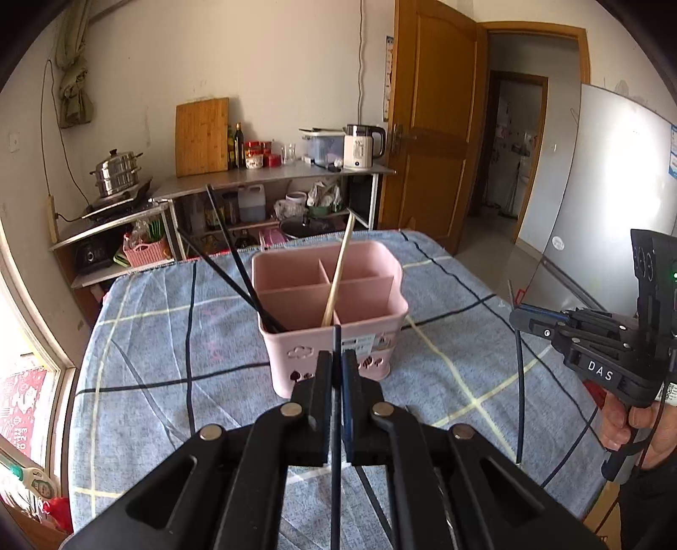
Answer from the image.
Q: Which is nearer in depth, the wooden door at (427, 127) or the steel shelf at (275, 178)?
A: Going with the steel shelf.
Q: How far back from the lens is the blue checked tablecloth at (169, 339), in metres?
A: 0.34 meters.
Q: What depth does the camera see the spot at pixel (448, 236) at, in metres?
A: 1.87 meters, roughly.
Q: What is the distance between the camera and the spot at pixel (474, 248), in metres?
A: Approximately 2.21 meters.
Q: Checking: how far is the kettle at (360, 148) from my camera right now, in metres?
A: Estimated at 1.12 meters.
